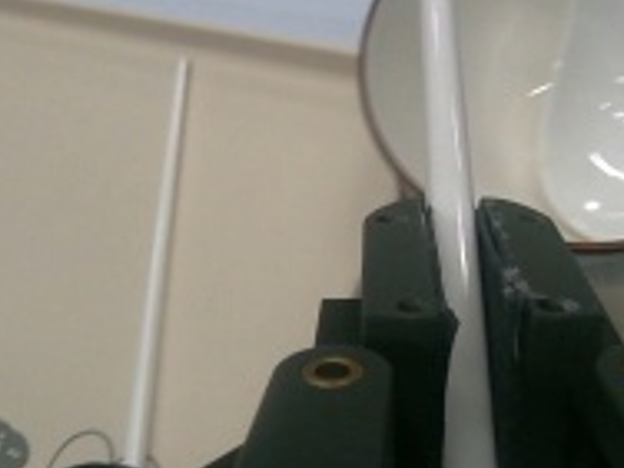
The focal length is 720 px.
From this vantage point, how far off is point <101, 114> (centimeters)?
32.5cm
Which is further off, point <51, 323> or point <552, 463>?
point <51, 323>
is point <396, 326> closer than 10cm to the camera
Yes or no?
yes
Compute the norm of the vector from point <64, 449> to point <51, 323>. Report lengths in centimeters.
5.1cm
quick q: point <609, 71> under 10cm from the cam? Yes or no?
no
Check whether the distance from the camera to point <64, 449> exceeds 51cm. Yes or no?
no
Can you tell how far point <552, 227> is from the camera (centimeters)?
9.8cm
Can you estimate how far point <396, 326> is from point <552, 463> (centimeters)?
2.4cm
